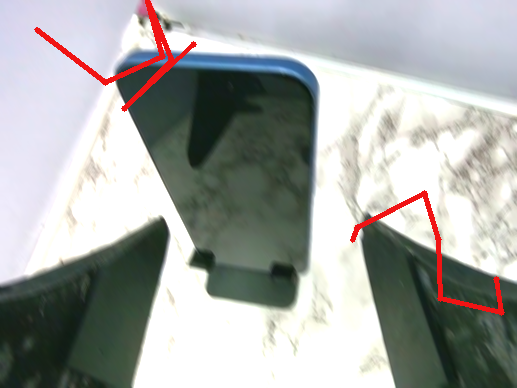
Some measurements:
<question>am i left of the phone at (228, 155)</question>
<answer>no</answer>
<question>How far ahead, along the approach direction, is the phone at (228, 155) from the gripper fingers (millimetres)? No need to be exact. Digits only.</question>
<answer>14</answer>
